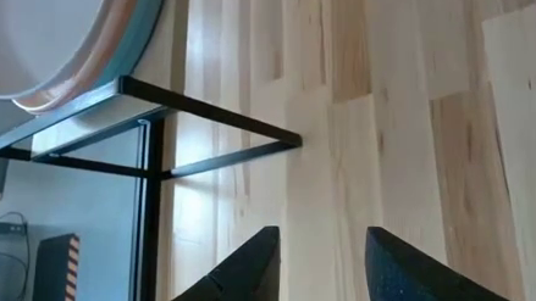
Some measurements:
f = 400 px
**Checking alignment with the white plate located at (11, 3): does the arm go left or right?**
left

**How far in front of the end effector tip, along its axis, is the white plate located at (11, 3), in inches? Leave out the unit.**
9.9

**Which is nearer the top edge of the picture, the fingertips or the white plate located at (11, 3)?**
the white plate located at (11, 3)

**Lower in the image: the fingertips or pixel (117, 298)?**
pixel (117, 298)

